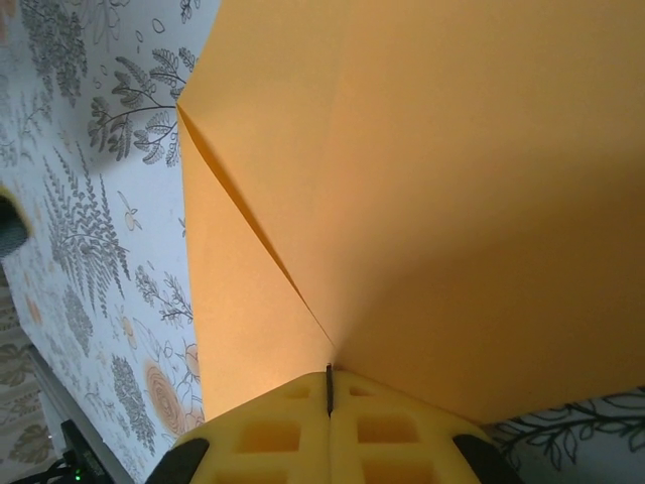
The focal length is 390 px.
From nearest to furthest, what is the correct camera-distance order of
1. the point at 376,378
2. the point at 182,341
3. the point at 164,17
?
the point at 376,378 < the point at 164,17 < the point at 182,341

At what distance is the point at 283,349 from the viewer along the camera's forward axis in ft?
0.33

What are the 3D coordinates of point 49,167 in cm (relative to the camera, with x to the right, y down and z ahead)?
(-16.6, -4.4, 23.4)

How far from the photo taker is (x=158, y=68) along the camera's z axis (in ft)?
0.38

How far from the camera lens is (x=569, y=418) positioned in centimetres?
5.8

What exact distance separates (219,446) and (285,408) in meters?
0.01

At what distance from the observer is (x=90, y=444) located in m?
0.38

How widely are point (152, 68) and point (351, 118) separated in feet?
0.27

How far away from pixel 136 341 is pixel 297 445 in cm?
15.7

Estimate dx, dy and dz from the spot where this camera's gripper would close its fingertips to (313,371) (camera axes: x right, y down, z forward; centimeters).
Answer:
(-0.4, -0.4, 0.3)

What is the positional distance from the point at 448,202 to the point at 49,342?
1.560ft

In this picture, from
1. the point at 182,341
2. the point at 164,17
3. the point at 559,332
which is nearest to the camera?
the point at 559,332

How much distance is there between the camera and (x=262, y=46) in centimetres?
8.2

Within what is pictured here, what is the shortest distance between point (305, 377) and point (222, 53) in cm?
7.6

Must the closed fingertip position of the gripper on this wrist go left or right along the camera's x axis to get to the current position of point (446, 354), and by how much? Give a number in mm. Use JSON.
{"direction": "right", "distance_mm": 20}

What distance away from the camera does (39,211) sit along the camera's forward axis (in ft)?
0.92

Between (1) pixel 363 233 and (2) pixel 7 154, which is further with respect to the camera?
(2) pixel 7 154

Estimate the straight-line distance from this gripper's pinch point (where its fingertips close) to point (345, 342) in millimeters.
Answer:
15

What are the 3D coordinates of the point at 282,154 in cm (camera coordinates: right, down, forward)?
(-0.9, -1.9, 8.6)

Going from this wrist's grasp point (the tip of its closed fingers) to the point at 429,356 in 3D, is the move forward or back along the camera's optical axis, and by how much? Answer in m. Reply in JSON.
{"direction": "back", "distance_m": 0.021}

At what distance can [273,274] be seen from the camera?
0.320 ft

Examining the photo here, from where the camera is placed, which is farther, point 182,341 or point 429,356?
point 182,341

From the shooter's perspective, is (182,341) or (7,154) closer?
(182,341)

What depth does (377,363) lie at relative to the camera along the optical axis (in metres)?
0.08

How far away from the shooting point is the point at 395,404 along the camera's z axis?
0.239ft

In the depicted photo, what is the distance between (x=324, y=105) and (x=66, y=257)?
0.844ft

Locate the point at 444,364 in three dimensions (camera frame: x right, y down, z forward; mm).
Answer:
(21, 22, 70)
